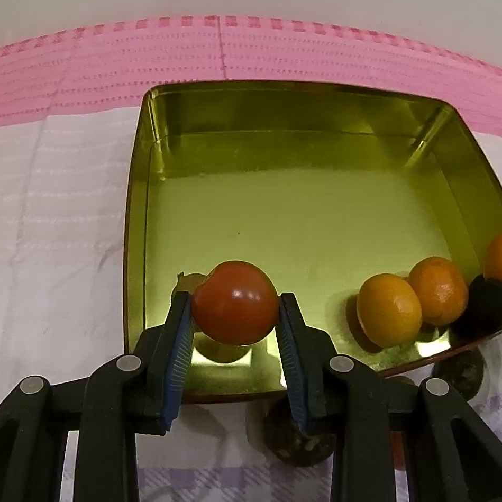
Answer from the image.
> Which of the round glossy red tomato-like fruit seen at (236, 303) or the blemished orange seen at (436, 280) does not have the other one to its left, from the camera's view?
The round glossy red tomato-like fruit
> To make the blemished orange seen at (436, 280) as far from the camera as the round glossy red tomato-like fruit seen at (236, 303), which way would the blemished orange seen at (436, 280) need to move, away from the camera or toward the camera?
Toward the camera
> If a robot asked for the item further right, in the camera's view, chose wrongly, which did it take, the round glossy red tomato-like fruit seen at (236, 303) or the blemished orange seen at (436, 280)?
The round glossy red tomato-like fruit
